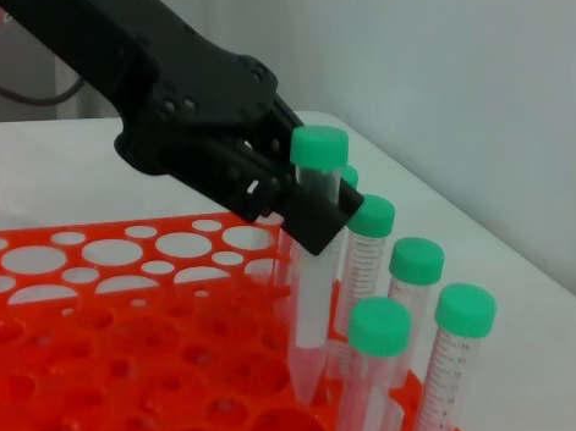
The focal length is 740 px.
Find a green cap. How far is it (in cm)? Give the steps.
Position in the image: (379, 327)
Edges: (350, 322), (409, 331)
Apparent span = sqrt((409 - 350)**2 + (331 - 322)**2) = 60 px
True span ~ 1.9 cm
Distance from the camera = focal length * true span / apparent span = 740 * 1.9 / 60 = 23.4 cm
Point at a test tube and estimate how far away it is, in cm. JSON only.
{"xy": [466, 307], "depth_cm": 25.2}
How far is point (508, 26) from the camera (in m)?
0.535
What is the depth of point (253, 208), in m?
0.243
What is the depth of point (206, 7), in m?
0.962
